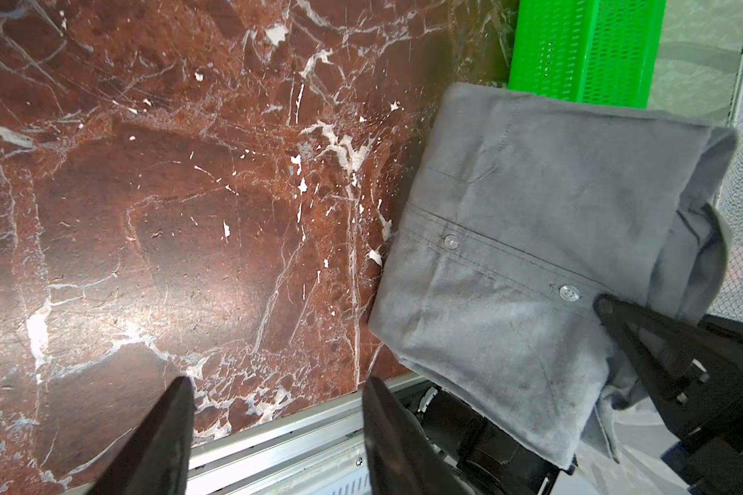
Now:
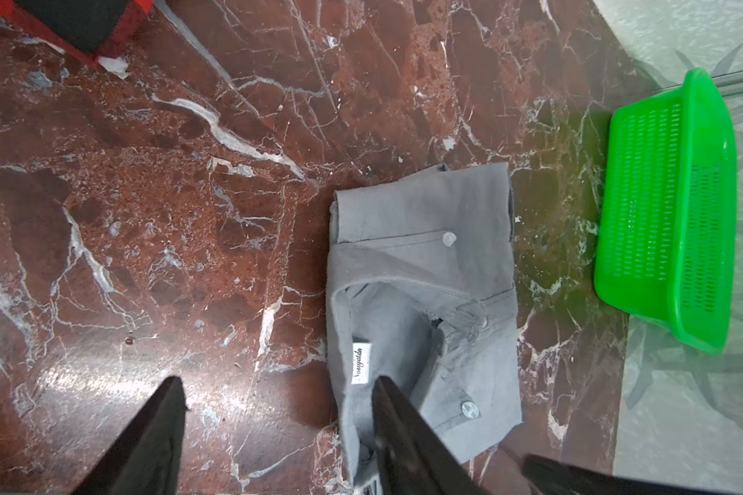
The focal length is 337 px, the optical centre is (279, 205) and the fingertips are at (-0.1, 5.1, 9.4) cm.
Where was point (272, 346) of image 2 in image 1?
[55, 352]
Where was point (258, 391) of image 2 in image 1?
[51, 400]
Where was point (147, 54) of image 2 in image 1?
out of view
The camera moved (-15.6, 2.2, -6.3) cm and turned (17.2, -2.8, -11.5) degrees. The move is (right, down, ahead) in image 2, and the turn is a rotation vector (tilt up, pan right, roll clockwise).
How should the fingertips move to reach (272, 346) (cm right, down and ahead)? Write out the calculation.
Same point in image 1: (55, 352)
Lens distortion: small
Without the rotation = (55, 352) rotated by (-17.2, 2.8, 11.5) degrees = (3, 427)
Shift in x = 3 - 272 = -269 px
Pixels from centre = 3 - 279 = -276 px
Depth = (focal length · move right - pixels from centre · move ahead) / shift = (337 · (-15.6) - (-276) · (-6.3)) / (-269) = (-5257.2 - 1738.8) / (-269) = -6996 / (-269) = 26.0 cm
Right of the camera ≈ -0.5 cm
Down from the camera ≈ 10.2 cm
From the fingertips = (right, down, depth) - fingertips = (-0.5, 10.2, 26.0) - (-0.1, 5.1, 9.4) = (-0.4, 5.1, 16.6) cm
Between the fingers? no
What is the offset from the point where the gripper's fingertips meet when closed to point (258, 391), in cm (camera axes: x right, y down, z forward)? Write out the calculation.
Same point in image 1: (51, 400)
Lens distortion: small
Without the rotation = (51, 400) rotated by (-17.2, 2.8, 11.5) degrees = (-27, 491)
Shift in x = -27 - 258 = -285 px
Pixels from centre = -27 - 279 = -306 px
Depth = (focal length · move right - pixels from centre · move ahead) / shift = (337 · (-15.6) - (-306) · (-6.3)) / (-285) = (-5257.2 - 1927.8) / (-285) = -7185 / (-285) = 25.2 cm
Right of the camera ≈ -1.5 cm
Down from the camera ≈ 13.1 cm
From the fingertips = (right, down, depth) - fingertips = (-1.5, 13.1, 25.2) - (-0.1, 5.1, 9.4) = (-1.4, 8.0, 15.8) cm
Between the fingers? no
